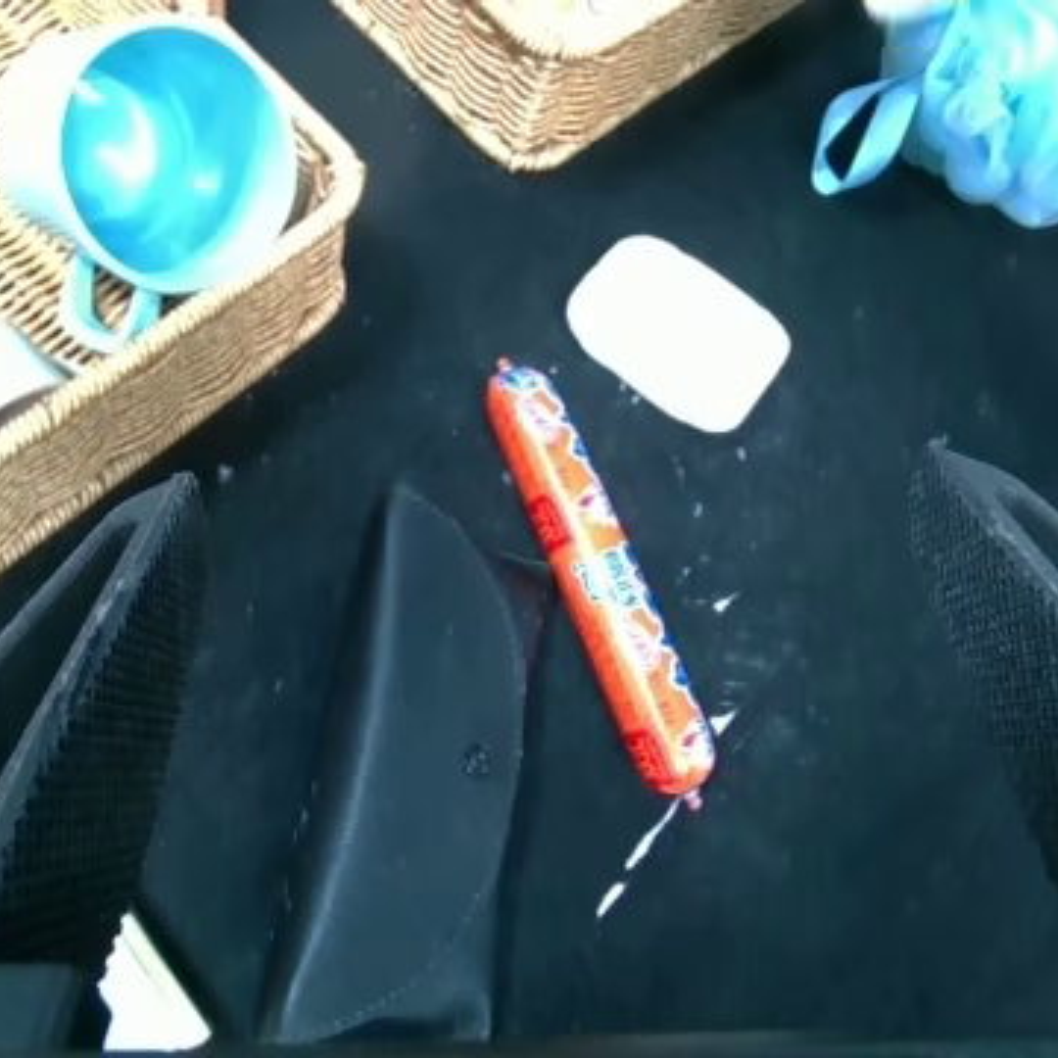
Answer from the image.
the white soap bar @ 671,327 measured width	87 mm
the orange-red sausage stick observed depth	341 mm
